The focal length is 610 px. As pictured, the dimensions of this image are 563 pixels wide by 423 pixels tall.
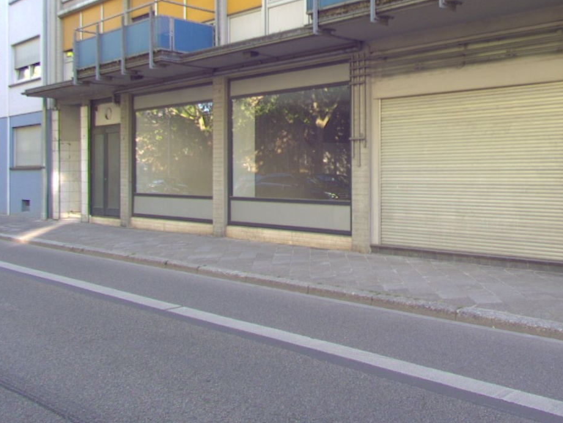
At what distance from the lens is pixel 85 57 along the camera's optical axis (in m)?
14.6

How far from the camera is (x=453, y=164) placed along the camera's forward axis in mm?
9201

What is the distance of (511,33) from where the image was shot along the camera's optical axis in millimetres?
8181

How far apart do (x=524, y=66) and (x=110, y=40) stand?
9.24 m

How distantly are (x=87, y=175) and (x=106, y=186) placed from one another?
39.7 inches

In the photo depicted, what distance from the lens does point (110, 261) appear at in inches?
472

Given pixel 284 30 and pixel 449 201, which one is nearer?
pixel 449 201

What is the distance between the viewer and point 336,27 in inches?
359

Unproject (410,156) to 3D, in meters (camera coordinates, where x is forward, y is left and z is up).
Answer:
(9.79, -2.12, 0.87)

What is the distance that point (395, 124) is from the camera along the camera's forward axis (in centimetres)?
999

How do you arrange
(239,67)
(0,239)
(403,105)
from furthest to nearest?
(0,239) > (239,67) > (403,105)

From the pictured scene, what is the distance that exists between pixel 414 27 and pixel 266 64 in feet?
11.9

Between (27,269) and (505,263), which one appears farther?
(27,269)

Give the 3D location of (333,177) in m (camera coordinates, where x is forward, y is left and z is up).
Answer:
(21.45, -1.87, 1.17)

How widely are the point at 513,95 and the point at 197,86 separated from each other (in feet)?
25.6

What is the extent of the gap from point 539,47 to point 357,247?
14.5 feet

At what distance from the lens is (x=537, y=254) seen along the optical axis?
8.30 metres

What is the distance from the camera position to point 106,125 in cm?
1712

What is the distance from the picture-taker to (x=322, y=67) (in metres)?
11.1

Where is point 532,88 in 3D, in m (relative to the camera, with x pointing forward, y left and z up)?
(8.20, -3.54, 1.68)

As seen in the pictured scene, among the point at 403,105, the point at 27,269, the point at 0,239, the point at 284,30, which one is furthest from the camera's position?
the point at 0,239

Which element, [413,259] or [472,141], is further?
[413,259]

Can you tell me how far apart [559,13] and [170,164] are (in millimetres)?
11471
